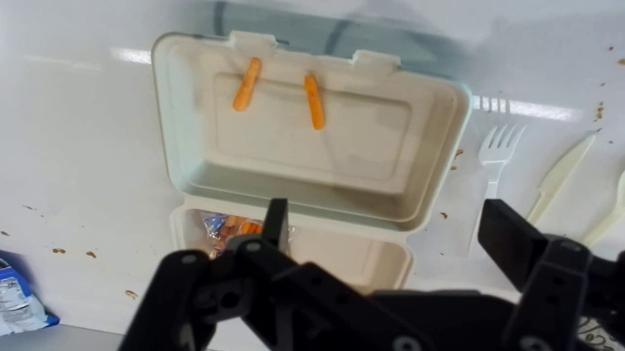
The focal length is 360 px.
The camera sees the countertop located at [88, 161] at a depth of 14.5 in.
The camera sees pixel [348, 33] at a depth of 10.1 in.
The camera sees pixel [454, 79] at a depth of 9.3 in.
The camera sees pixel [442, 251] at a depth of 15.1 in.
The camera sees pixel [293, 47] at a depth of 10.5 in.
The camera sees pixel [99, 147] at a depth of 14.0 in.
